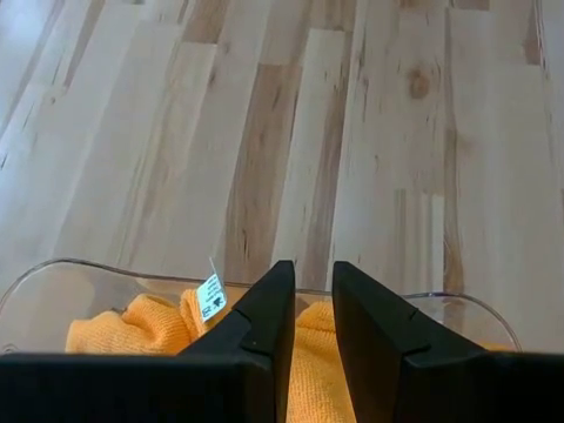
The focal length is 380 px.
**distance camera the spot at column 80, row 250**
30.9cm

**Based on this photo, what's the distance between the spot at column 393, row 154 and the orange cloth at pixel column 140, row 329?**
24.0cm

**ok so the spot at column 393, row 154 and the orange cloth at pixel column 140, row 329, which one is further away from the camera in this shot**
The spot at column 393, row 154

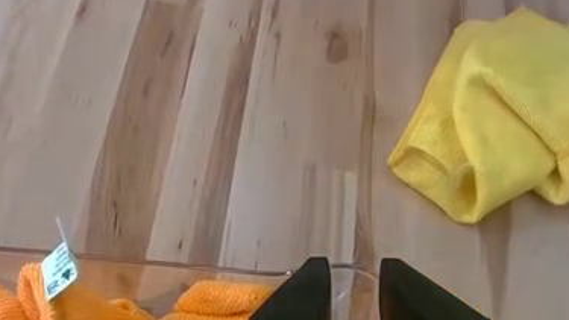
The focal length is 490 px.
**distance camera the loose yellow towel at pixel column 513, row 111**
35.7cm

**Based on this photo, what's the distance between the loose yellow towel at pixel column 513, row 111 and the spot at column 515, row 238?**
9.5cm

**ok so the spot at column 70, row 232 and the spot at column 146, row 78, which one is further away from the camera in this shot**
The spot at column 146, row 78

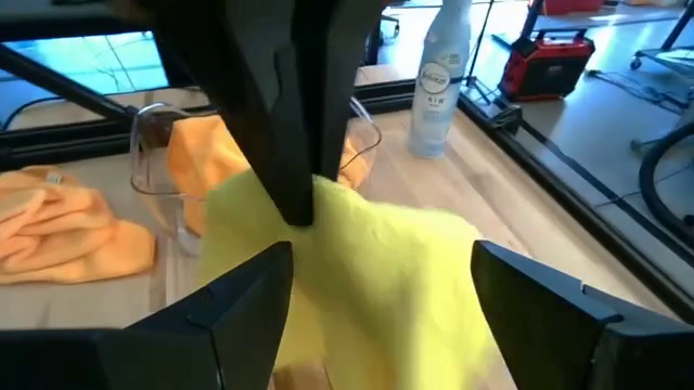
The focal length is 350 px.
**distance camera the hanging towel at pixel column 358, row 260**
10.8cm

**Based on this photo, what's the distance between the spot at column 529, row 106 and the hanging towel at pixel column 358, row 260?**
276.3cm

**ok so the spot at column 498, row 115 and the spot at column 529, row 106, which one is further away from the camera in this shot**
The spot at column 529, row 106

